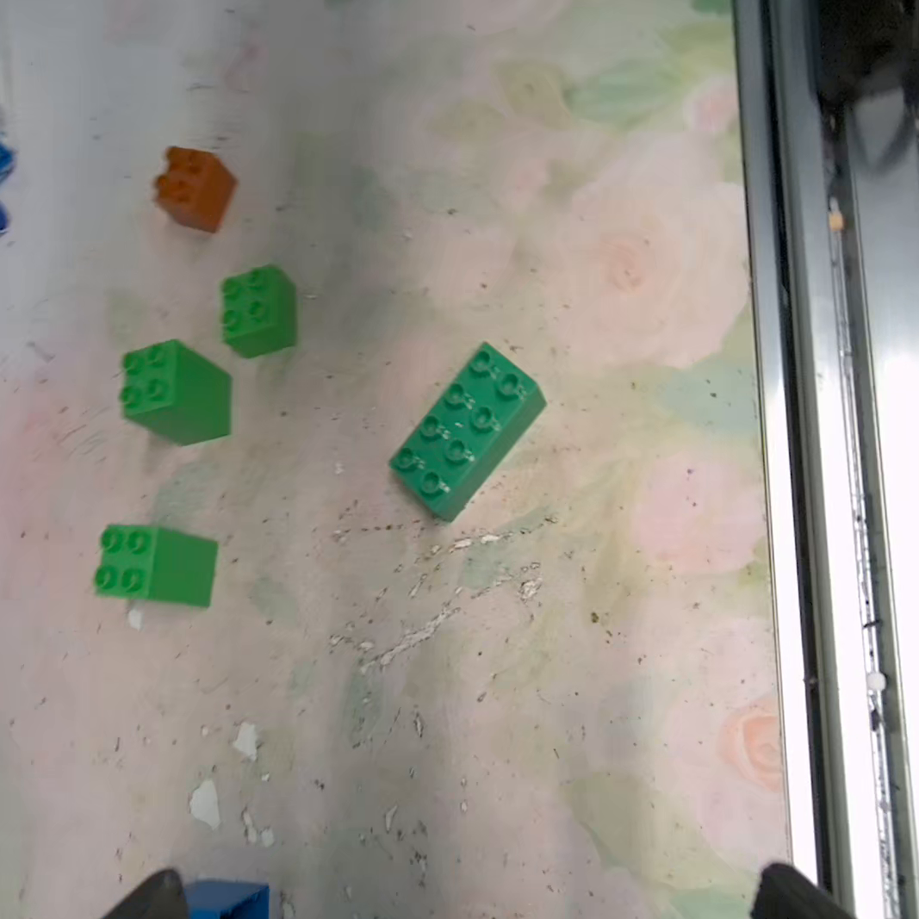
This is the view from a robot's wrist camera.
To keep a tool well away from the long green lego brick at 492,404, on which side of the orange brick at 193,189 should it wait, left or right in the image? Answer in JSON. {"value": "left"}
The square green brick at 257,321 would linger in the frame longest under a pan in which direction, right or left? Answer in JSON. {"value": "left"}
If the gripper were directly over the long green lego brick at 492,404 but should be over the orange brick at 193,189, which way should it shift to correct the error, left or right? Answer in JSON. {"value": "left"}
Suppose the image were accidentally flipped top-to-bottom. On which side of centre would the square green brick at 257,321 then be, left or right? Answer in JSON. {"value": "left"}
